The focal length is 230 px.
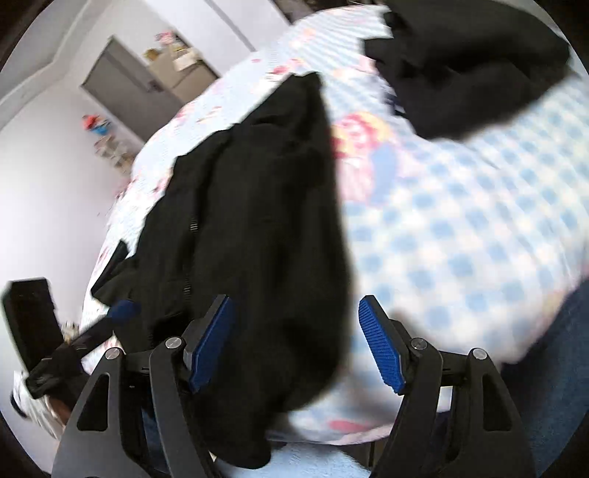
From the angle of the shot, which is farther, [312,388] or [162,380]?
[312,388]

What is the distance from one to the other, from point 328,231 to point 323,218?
0.055 ft

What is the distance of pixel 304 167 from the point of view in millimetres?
274

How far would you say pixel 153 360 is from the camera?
63 mm

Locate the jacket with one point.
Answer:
[265,221]

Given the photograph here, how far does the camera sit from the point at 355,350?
173 mm

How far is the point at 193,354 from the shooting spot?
70 mm

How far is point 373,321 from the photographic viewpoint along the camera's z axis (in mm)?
98

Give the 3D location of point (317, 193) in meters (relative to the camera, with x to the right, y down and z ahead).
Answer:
(0.024, -0.057, 0.263)

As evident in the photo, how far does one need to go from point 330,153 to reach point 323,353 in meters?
0.25

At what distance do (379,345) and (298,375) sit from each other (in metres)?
0.12

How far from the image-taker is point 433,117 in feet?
0.63

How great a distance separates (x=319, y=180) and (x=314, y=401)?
0.24 meters

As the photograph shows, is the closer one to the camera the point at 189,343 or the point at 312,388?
the point at 189,343

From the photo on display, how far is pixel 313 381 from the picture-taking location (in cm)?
17.3

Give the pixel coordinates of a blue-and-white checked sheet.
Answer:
[479,221]

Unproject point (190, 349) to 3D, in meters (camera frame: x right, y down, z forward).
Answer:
(-0.040, 0.040, 0.072)

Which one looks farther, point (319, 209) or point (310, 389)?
point (319, 209)

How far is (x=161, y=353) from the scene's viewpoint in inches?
2.66
